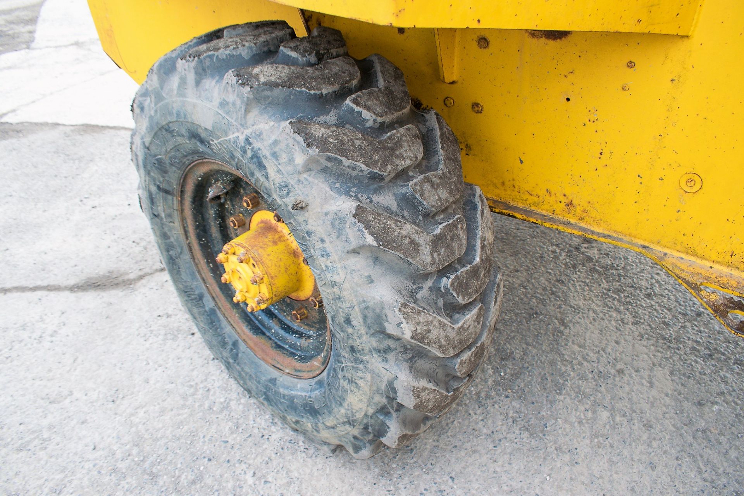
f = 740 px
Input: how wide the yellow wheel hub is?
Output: Approx. 0.7ft.
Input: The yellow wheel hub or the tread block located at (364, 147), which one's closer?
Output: The tread block.
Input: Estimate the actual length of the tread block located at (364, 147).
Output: Approx. 0.8ft.
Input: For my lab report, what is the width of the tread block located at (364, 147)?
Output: Approx. 0.2ft.
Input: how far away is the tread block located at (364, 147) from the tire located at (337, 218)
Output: Approx. 0.4ft.
